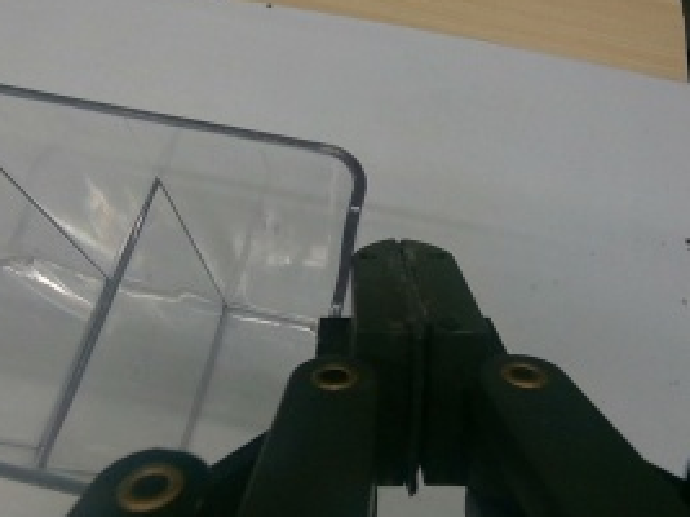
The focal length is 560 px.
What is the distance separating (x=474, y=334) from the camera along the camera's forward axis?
0.079 m

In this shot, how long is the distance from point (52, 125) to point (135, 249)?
68 millimetres

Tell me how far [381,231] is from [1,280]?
13.4cm

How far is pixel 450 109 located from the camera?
22.7cm

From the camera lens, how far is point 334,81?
0.763 feet

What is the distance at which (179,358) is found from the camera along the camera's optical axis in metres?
0.185

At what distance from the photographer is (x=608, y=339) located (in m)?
0.190

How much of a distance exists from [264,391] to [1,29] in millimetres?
197

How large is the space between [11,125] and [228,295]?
116 millimetres

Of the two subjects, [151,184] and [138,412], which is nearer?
[138,412]

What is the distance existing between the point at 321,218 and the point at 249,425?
76 millimetres

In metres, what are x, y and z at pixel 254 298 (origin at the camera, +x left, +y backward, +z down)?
(0.031, -0.193, 0.014)

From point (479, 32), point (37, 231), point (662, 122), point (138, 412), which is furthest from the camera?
point (479, 32)

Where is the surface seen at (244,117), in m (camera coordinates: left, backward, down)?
(0.040, -0.224, -0.056)

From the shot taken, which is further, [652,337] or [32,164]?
[32,164]

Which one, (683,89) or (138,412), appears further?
(683,89)

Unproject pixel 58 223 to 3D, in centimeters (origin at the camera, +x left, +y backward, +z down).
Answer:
(10.4, -20.4, -1.3)

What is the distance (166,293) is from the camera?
0.194 metres

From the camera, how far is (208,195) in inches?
8.26

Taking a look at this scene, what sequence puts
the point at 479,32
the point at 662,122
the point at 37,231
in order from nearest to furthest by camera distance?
the point at 37,231
the point at 662,122
the point at 479,32

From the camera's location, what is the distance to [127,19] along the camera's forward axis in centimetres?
24.5

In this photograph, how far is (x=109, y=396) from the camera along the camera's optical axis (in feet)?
0.588
